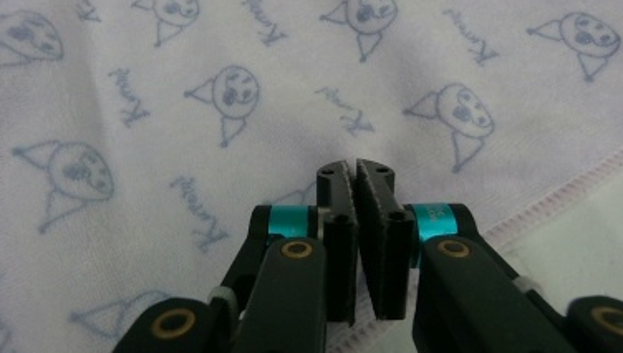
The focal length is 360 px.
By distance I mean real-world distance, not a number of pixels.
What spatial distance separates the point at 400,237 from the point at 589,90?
5.70 inches

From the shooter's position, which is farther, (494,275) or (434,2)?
(434,2)

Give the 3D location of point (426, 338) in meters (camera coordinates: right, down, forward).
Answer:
(0.023, 0.032, 0.071)

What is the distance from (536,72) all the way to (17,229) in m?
0.223

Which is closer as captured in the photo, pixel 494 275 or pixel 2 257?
pixel 494 275

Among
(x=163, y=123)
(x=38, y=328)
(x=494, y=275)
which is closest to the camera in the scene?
(x=494, y=275)

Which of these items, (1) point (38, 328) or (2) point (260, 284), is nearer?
(2) point (260, 284)

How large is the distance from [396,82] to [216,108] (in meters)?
0.080

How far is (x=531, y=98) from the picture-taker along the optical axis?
16.1 centimetres

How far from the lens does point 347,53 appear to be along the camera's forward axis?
163 mm

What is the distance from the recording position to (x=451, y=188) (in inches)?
5.66

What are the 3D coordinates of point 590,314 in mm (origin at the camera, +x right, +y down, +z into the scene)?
(44, 21, 55)

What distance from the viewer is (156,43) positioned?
0.542 feet

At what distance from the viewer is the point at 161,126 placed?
0.150 m

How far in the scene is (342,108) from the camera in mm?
154

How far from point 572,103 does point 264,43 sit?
5.59 inches

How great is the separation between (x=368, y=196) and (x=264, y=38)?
10.5 centimetres

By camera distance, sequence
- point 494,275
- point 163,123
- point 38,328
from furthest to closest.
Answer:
1. point 163,123
2. point 38,328
3. point 494,275

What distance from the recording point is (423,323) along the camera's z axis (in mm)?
72

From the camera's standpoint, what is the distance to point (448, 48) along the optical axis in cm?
16.5

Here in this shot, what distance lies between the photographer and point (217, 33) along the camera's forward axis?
16.5 centimetres

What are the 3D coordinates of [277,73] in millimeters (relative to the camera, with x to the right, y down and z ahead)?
(-15, -46, 160)
